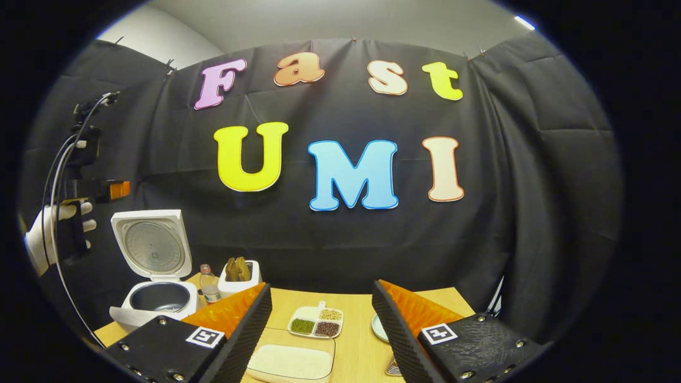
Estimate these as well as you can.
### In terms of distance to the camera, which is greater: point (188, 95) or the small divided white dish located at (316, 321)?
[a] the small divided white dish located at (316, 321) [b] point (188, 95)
[b]

